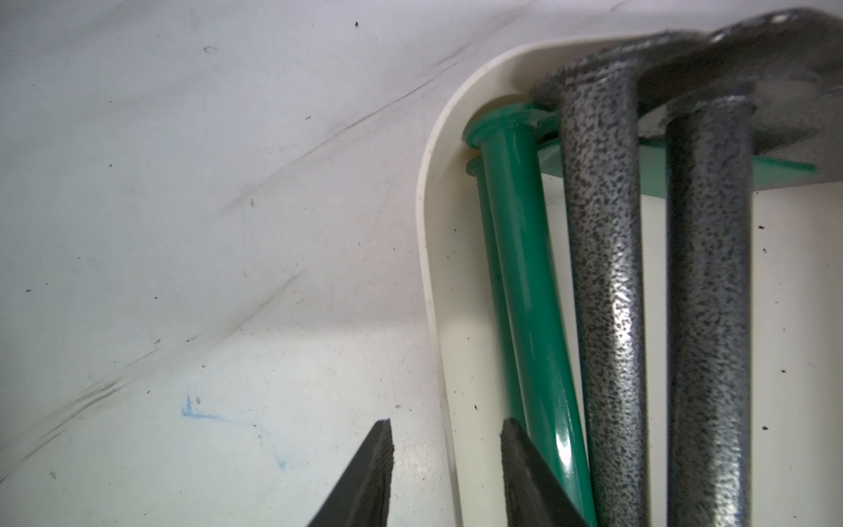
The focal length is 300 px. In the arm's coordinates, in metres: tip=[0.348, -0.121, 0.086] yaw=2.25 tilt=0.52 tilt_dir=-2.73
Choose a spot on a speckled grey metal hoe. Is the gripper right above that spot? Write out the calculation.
Speckled grey metal hoe: at (592, 94)
Spot straight below the gripper: (415, 365)
Gap right in the image ≈ 0.046 m
Gap up in the image ≈ 0.097 m
Image right, in the arm's axes = (cos(yaw), sin(yaw)) = (cos(2.25), sin(2.25)) = (-0.628, 0.778)
Image up, in the arm's axes = (-sin(yaw), cos(yaw)) = (-0.778, -0.628)
Move = gap right × image right + gap up × image up = 0.046 × (-0.628, 0.778) + 0.097 × (-0.778, -0.628) = (-0.104, -0.025) m
Goal = tip + move = (0.348, -0.121) + (-0.104, -0.025) = (0.244, -0.146) m
Distance to move = √((-0.104)² + (-0.025)²) = 0.107 m
Lined up (within 0.02 m)? 0.107 ≥ 0.02, so no
